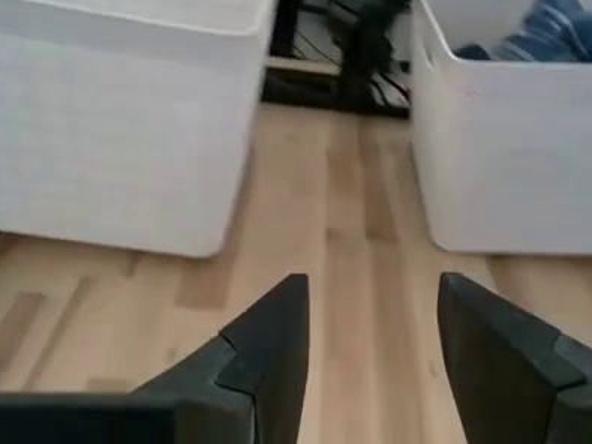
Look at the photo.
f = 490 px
Give me the depth of point <586, 150>. [mm] No need to be exact. Answer in a sentence.
=> In this image, the depth of point <586, 150> is roughly 409 mm.
Give me the direct distance from point <312, 429> to point <586, 150>. [mm] No need to be exact. Answer in a sentence.
=> A straight line from point <312, 429> to point <586, 150> would be 329 mm long.
At what distance from the camera does point <312, 429> appear in mm? No need to be exact. Tell me briefly.
=> The distance from the camera to point <312, 429> is 360 mm.
How far does the camera sit from point <5, 182> in mm? No need to be exact. Tell me briefly.
=> The picture puts point <5, 182> at a depth of 413 mm.
What's the straight distance from point <541, 363> over to point <135, 335> in mm? No need to be exact. Answer in a sentence.
=> Point <135, 335> lies at a distance from point <541, 363> of about 391 mm.
What is the distance between the camera and point <194, 132> in mm? No need to be exact. Tell me briefly.
=> Point <194, 132> appears at a camera distance of 370 mm.
Taking depth into account, what's the distance between point <194, 132> and point <361, 351> in mm? No need to be exact. Answer in a sentence.
=> The real-world distance between point <194, 132> and point <361, 351> is approximately 227 mm.
How far does the camera sit from point <361, 351> in mm? No need to be exact. Tell me briefly.
=> Along the camera's viewing axis, point <361, 351> is 415 mm out.
